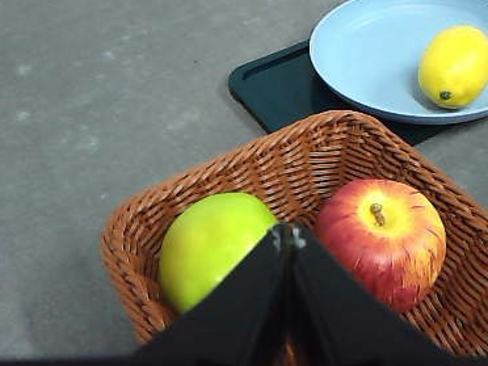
**Question:** If a curtain were drawn across the photo starting from the left edge, would the lemon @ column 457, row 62 be hidden before the centre is?
A: no B: yes
**Answer:** A

**Question:** Which half of the picture would contain the lemon, right or left, after a flip that keeps the top and bottom edges where they are?
A: left B: right
**Answer:** A

